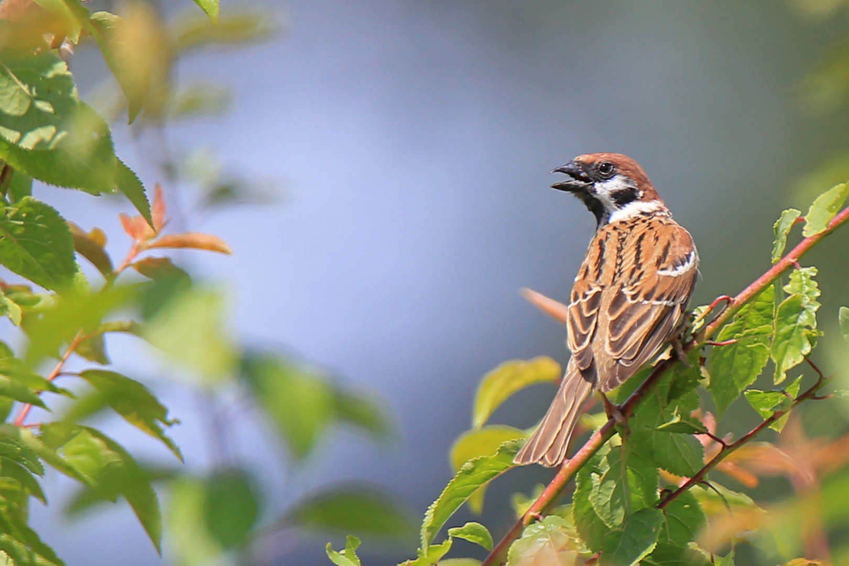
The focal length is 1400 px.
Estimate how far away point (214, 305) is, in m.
0.361
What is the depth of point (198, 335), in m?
0.360
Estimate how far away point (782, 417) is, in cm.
51.8
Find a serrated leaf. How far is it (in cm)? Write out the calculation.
Pixel: (742, 351)
Endpoints: (717, 411), (771, 285)
Apparent size = √((771 - 717)² + (411 - 285)²) = 137 px
Actual size ≈ 5.2 cm
Distance = focal length × actual size / apparent size = 1400 × 5.2 / 137 = 53.1 cm
